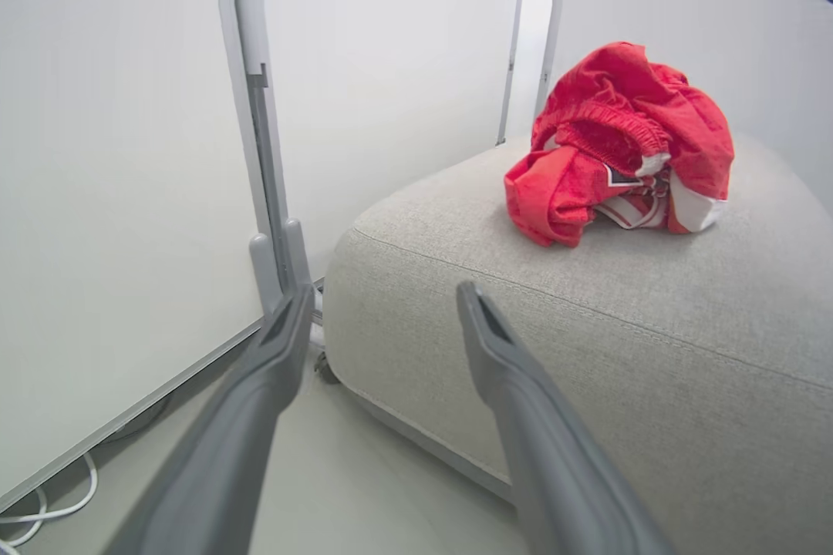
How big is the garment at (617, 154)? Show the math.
True size ≈ 16.7 cm
Edge pixels: (604, 46), (626, 228)
Size in the image = √((626 - 604)² + (228 - 46)²) = 183 px
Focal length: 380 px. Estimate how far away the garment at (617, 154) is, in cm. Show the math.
Distance from the camera = focal length × true size / size in the image = 380 × 16.7 / 183 = 34.7 cm
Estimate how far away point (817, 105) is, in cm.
89.6
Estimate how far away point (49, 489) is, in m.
0.499
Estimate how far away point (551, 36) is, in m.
1.217
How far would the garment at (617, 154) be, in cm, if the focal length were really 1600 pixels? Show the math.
Distance from the camera = focal length × true size / size in the image = 1600 × 16.7 / 183 = 146.0 cm
